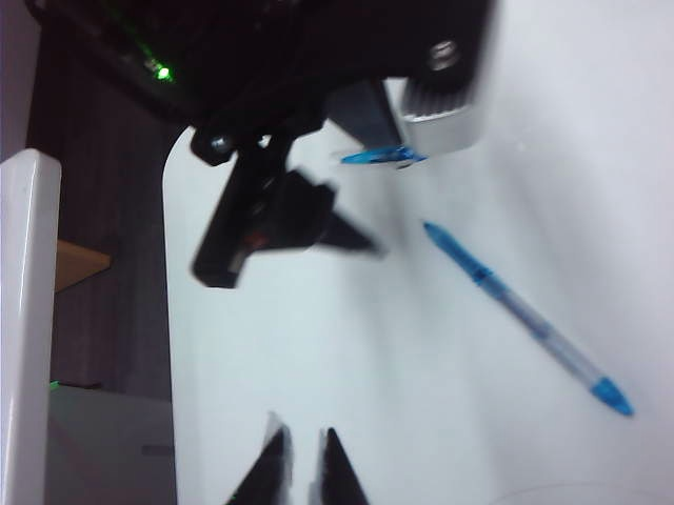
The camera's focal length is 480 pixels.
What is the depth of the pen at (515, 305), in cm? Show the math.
Physical size ≈ 13.8 cm
Opposite edges: (426, 222), (631, 414)
Apparent size = √((631 − 426)² + (414 − 222)²) = 281 px
Depth = focal length × physical size ÷ apparent size = 480 × 13.8 ÷ 281 = 23.6 cm
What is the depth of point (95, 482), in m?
0.446
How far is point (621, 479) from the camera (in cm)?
20.4
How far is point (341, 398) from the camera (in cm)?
27.9
